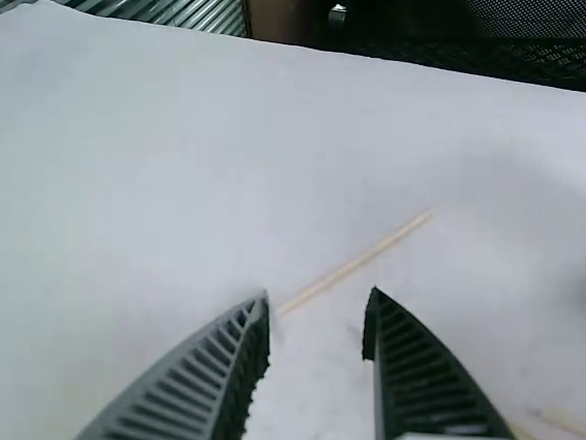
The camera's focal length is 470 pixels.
The spot at pixel (76, 287) and the single chopstick at (357, 264) sit about 15.0 cm from each other.
In camera coordinates, the spot at pixel (401, 186) has a depth of 29.7 cm.
A string stretched from the spot at pixel (401, 186) to the spot at pixel (29, 236) would measure 22.3 cm.
From the viewpoint of this photo, the single chopstick at (357, 264) is 25.8 cm away.
Measured from the camera, the closer of the spot at pixel (506, 124) and the spot at pixel (76, 287) is the spot at pixel (76, 287).
As the crow flies, the spot at pixel (506, 124) to the spot at pixel (116, 289) is 28.1 cm.
